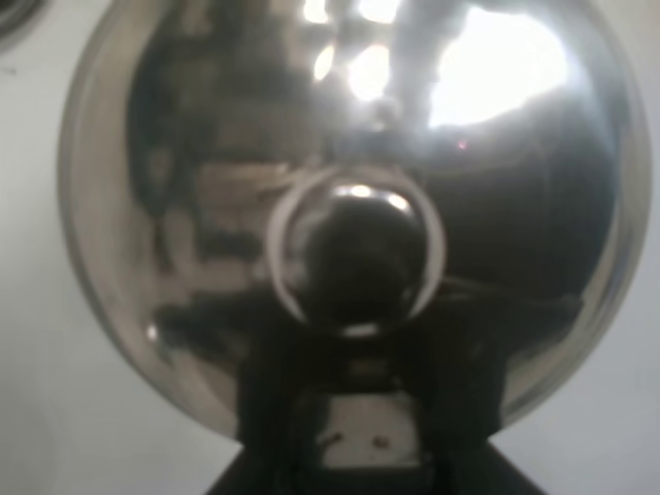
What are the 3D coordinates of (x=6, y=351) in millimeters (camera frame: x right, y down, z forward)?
(-114, 36, 222)

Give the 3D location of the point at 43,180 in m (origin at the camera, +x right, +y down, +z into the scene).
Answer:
(-0.101, -0.024, 0.222)

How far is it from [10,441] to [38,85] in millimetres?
127

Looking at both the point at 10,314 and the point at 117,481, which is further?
the point at 117,481

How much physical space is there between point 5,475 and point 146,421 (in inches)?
2.62

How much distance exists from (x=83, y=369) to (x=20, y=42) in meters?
0.124

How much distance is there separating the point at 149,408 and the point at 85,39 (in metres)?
0.159

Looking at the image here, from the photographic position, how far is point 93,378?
0.256 m

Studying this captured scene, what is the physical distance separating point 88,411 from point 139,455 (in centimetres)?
4.1

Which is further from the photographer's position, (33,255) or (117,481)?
(117,481)

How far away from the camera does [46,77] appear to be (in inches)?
8.51

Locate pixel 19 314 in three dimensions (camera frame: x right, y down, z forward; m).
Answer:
(-0.110, 0.023, 0.224)

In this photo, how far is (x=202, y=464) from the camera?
320 millimetres

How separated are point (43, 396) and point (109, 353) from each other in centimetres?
3.1

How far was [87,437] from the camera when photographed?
25.9 centimetres

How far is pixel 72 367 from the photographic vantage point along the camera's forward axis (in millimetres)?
247

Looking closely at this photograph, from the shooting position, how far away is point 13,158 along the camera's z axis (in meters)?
0.212

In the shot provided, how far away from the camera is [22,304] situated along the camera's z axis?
224 mm

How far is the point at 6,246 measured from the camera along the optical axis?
0.215 meters

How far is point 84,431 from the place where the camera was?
25.7 centimetres
